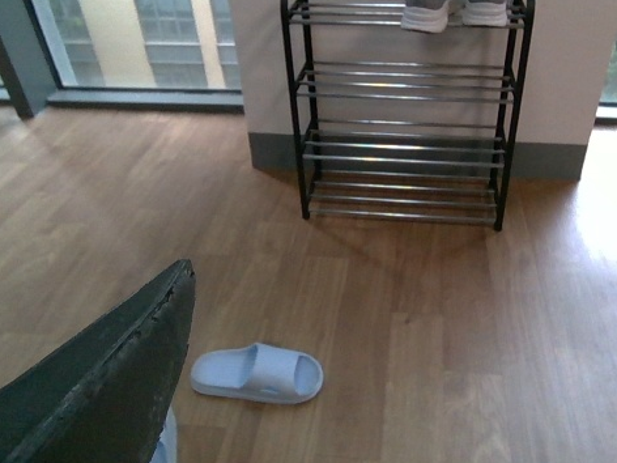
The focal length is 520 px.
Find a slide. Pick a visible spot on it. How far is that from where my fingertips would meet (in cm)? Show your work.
Where the fingertips would meet: pixel (409, 279), depth ≈ 10.0 cm
Slide: pixel (258, 373), depth ≈ 83.5 cm
Forward = object depth - fingertip depth = 83.5 - 10.0 = 73.5 cm
Right of the fingertips ≈ -18.6 cm
Down from the fingertips ≈ 31.8 cm
Straight-line distance = √(forward² + right² + down²) = √(73.5² + (-18.6)² + 31.8²) = 82.2 cm
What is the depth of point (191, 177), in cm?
140.3
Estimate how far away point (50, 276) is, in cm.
110.5
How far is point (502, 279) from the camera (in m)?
1.08
